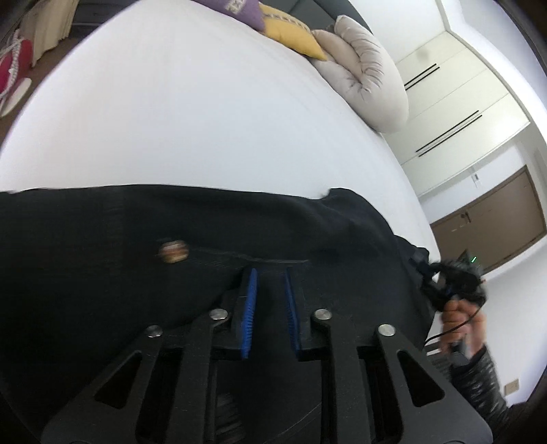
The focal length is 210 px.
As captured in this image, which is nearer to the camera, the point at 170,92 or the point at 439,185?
the point at 170,92

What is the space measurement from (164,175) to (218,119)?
0.342ft

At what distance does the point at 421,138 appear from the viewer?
1.763m

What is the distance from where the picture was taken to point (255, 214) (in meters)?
0.133

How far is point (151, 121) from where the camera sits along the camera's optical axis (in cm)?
14.0

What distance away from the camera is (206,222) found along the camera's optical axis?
112 millimetres

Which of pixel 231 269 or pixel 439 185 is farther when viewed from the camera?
pixel 439 185

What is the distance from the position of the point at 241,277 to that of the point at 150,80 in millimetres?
213

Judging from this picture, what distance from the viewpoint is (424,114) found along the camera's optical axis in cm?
169.2

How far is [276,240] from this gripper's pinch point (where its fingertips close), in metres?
0.026

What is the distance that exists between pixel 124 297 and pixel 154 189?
0.056m

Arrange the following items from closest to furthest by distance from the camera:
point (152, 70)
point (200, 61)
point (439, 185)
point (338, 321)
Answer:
point (338, 321), point (152, 70), point (200, 61), point (439, 185)

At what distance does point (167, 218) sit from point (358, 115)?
1.146 m

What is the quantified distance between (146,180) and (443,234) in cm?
246.4

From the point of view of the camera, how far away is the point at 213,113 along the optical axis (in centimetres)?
19.5

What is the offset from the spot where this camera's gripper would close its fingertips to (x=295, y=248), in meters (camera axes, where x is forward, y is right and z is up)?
(0.017, 0.019, 0.018)

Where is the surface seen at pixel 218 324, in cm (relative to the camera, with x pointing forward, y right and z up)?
(7.0, -1.8, -3.7)

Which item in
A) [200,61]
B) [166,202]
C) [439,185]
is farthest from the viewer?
[439,185]

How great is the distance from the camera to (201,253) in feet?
0.342

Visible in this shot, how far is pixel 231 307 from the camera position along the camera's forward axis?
8.2 centimetres

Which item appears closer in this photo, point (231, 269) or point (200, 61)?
point (231, 269)

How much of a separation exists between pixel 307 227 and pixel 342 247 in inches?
1.94

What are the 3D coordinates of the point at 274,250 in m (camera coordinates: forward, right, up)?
(0.136, 0.004, -0.017)

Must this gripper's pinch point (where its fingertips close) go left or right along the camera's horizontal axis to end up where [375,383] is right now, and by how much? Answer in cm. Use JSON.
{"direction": "right", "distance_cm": 3.7}

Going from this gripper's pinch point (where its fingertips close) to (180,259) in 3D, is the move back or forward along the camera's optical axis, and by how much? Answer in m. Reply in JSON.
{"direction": "back", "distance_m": 0.035}

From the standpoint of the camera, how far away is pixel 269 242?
13.5 cm

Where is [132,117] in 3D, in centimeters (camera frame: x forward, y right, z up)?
(12.9, -10.9, 8.6)
